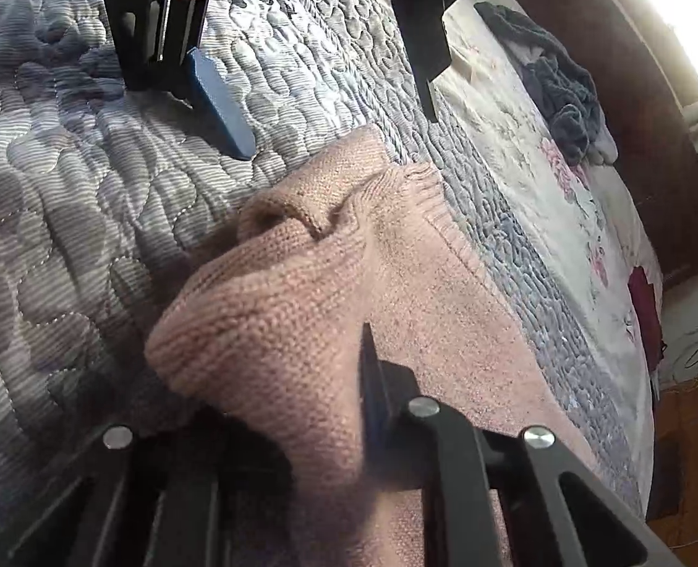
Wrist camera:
[request] If you stretched a string from pixel (500, 200) straight to pixel (13, 261), how long would it be? I need it in millimetres.
[reply] ~453 millimetres
[request] What's the length of the vector from pixel (34, 333) to pixel (267, 313)? I need it in millimetres.
[reply] ~69 millimetres
[request] Is pixel (384, 13) more remote from the camera than pixel (34, 333)?
[reply] yes
[request] What depth does the camera see pixel (404, 59) at? I need it in millimetres.
[reply] ~364 millimetres
[request] Nearer to camera: pixel (13, 261), or pixel (500, 200)?
[reply] pixel (13, 261)
[request] dist pixel (384, 13) to pixel (404, 59)? I need it in millimetres.
[reply] ~76 millimetres
